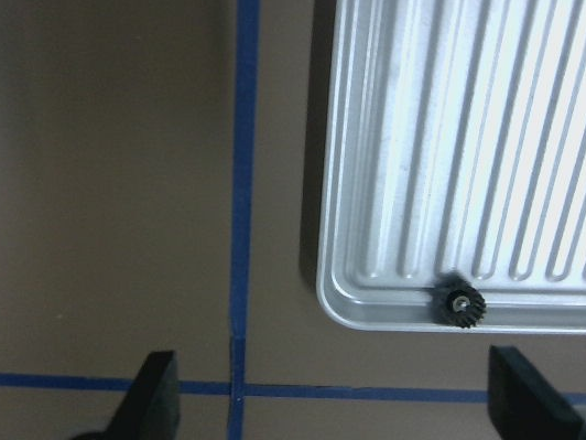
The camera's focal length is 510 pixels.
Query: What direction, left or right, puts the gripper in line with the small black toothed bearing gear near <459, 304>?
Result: Relative to the end effector, the small black toothed bearing gear near <459, 304> falls on the right.
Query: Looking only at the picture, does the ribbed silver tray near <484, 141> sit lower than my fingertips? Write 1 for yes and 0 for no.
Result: 0.
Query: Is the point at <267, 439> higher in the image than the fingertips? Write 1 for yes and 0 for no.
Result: 0.
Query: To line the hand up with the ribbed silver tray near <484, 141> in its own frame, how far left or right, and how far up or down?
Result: To center the ribbed silver tray near <484, 141> on the tool axis, the gripper moves 8.0 centimeters to the right and 6.4 centimeters up.
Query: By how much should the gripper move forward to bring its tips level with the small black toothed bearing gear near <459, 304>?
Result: The remaining forward travel before the fingers are even with the small black toothed bearing gear near <459, 304> is 10.7 centimeters.
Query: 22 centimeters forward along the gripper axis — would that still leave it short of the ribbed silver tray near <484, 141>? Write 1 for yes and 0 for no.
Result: 0
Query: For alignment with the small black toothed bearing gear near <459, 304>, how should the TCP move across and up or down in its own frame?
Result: The sideways and vertical offset from the gripper's axis to the small black toothed bearing gear near <459, 304> is 7.6 centimeters to the right and 2.2 centimeters down.
